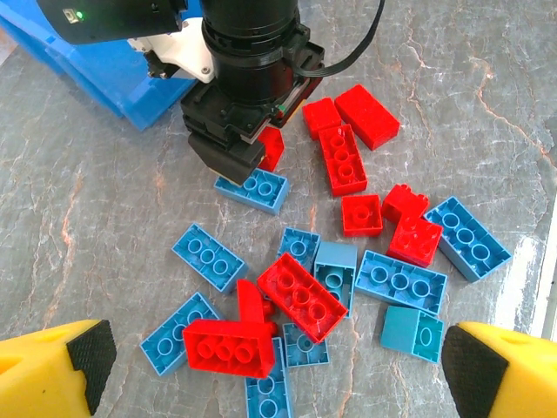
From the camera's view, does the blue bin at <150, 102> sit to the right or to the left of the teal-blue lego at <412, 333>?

left

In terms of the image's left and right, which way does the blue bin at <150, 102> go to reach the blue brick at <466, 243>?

right

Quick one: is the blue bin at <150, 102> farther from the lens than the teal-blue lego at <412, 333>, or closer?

farther

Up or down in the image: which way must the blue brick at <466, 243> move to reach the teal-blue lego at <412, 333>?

down

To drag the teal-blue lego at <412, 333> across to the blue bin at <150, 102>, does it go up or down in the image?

up

